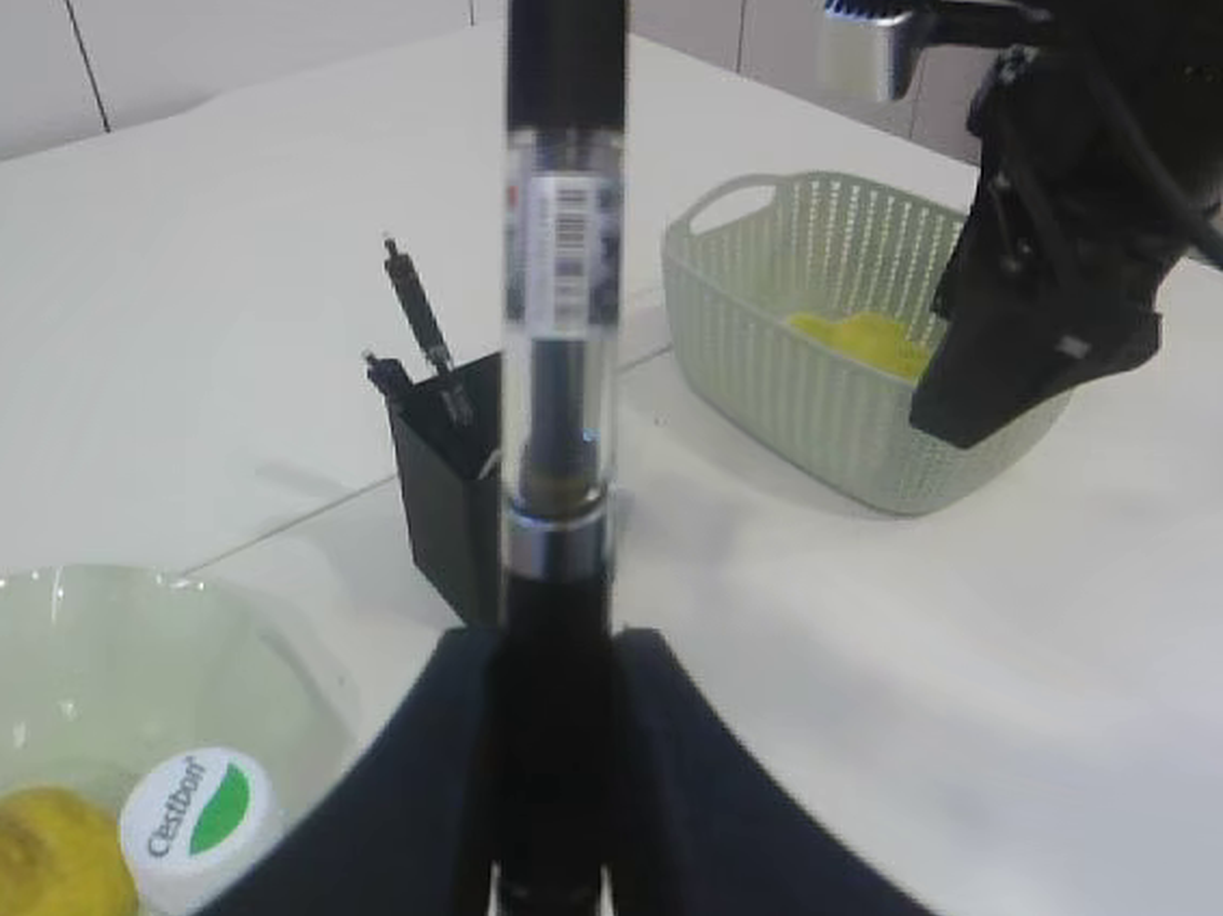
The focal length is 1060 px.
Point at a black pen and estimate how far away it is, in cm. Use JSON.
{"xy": [398, 266], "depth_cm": 44.8}
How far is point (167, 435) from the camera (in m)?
0.629
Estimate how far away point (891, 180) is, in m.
0.833
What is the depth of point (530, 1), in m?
0.096
